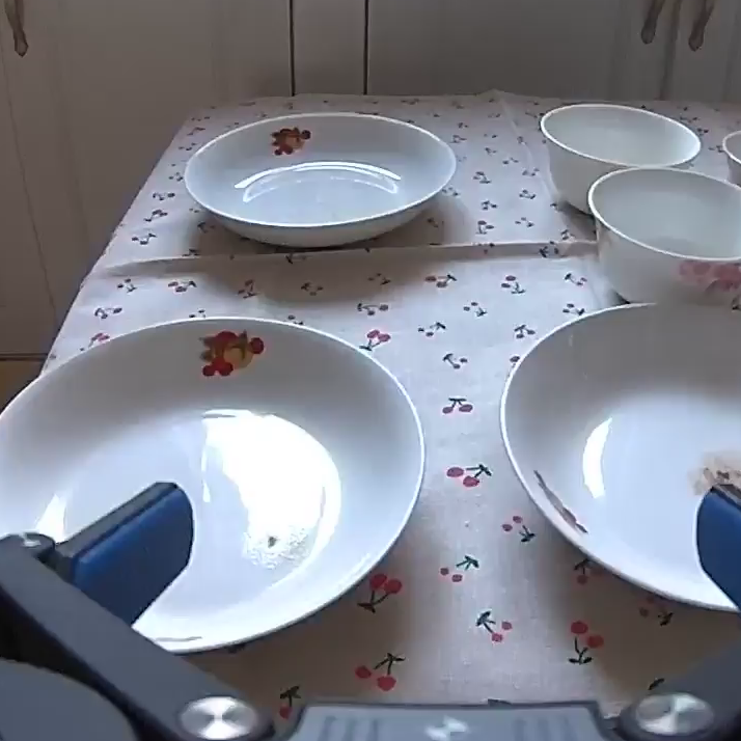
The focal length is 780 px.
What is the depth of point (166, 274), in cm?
45.0
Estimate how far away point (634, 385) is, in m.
0.360
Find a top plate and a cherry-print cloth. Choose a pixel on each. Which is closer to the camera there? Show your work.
Top plate: pixel (319, 180), depth ~ 55.4 cm
Cherry-print cloth: pixel (481, 606), depth ~ 26.5 cm
Depths: 26.5 < 55.4
Closer to the camera: cherry-print cloth
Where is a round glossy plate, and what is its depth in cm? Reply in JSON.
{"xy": [290, 437], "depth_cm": 33.1}
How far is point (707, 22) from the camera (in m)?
0.891
